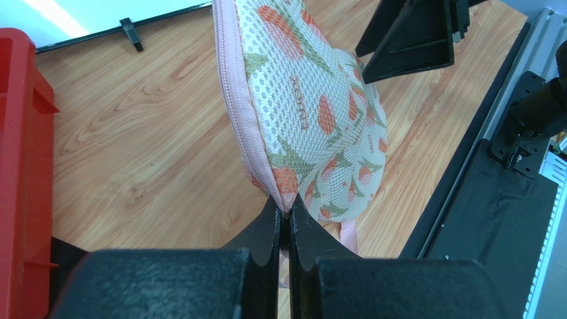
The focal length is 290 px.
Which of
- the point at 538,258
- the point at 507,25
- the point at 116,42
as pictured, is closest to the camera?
the point at 538,258

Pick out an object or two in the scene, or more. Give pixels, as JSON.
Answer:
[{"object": "pouch", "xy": [312, 106]}]

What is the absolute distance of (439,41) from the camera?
0.820ft

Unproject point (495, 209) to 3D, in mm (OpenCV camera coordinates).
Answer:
(269, 61, 368)

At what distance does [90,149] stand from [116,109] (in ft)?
0.189

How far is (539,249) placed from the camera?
352 millimetres

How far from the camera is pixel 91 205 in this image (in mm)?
304

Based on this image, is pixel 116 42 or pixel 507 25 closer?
pixel 116 42

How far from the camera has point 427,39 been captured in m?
0.253

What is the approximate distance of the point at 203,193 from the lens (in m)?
0.326

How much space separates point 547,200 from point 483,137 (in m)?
0.113

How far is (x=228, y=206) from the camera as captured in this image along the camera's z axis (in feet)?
1.065

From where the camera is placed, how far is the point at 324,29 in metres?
0.457

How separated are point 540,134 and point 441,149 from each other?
0.156 m

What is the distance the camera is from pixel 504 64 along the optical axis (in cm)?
49.0

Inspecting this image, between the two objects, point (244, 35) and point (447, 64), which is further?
point (447, 64)

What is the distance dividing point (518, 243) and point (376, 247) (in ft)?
0.603

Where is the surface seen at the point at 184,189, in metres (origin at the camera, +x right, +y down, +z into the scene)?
(-0.117, 0.030, 0.325)
